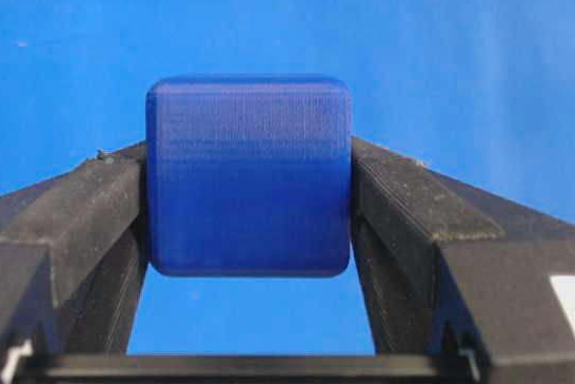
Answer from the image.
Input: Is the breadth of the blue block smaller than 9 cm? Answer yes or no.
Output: Yes
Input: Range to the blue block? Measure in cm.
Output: 13.7 cm
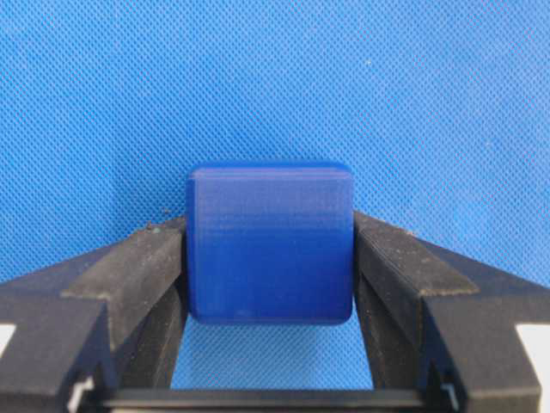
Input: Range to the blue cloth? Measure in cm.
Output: 17.0 cm
